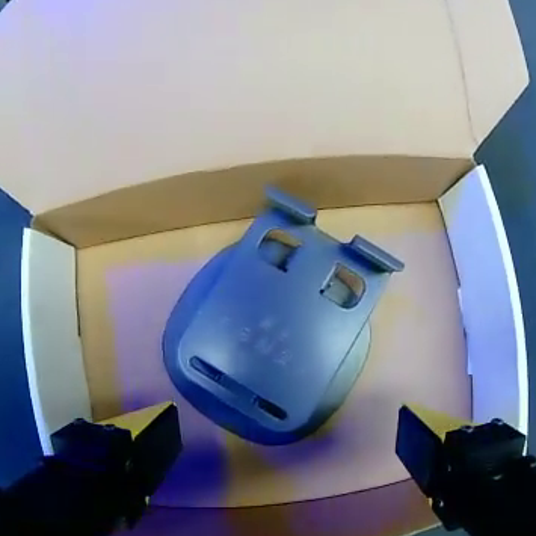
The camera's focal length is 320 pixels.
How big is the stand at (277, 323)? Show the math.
Actual size ≈ 7.9 cm
Opposite edges: (195, 276), (360, 371)
Size in the image = √((360 - 195)² + (371 - 276)²) = 190 px
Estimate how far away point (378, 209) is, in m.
0.142
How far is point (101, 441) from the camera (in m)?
0.063
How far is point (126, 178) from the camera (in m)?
0.097
